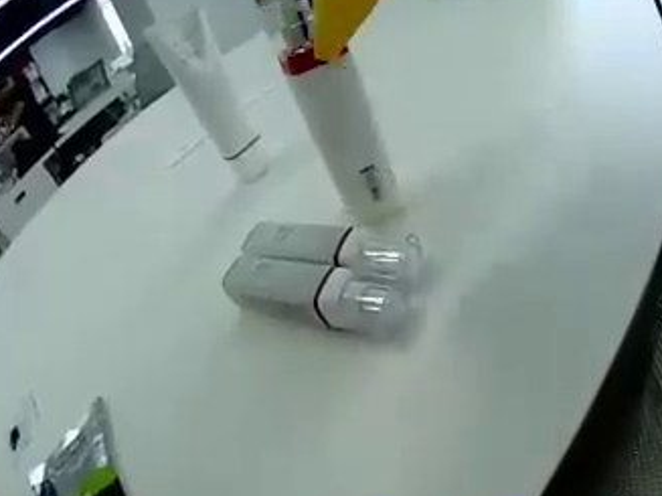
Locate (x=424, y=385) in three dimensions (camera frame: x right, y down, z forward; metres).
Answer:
(0.044, 0.065, 0.193)

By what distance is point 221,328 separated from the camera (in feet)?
0.921

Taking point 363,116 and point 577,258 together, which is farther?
point 363,116

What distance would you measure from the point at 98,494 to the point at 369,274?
23.2 cm

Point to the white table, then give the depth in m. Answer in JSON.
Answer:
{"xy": [509, 146], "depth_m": 0.305}

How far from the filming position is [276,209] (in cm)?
35.8

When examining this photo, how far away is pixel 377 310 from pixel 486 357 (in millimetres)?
60

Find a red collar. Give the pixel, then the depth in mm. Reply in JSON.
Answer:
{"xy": [302, 59], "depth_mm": 217}

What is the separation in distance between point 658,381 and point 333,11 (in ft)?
0.738

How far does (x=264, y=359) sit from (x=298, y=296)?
1.78 inches

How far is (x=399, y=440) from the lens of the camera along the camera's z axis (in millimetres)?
177

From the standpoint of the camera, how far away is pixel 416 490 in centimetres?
15.7

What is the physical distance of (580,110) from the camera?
31.5 cm

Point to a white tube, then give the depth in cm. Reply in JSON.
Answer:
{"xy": [211, 81], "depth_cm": 35.2}

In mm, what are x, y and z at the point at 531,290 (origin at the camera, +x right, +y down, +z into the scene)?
(105, 20, 206)

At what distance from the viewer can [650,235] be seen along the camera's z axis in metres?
0.198

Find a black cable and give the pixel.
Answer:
[660,11]

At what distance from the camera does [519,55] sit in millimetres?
439

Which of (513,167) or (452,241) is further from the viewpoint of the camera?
(513,167)

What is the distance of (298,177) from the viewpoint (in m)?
0.385

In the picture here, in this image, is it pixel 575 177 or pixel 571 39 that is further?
pixel 571 39
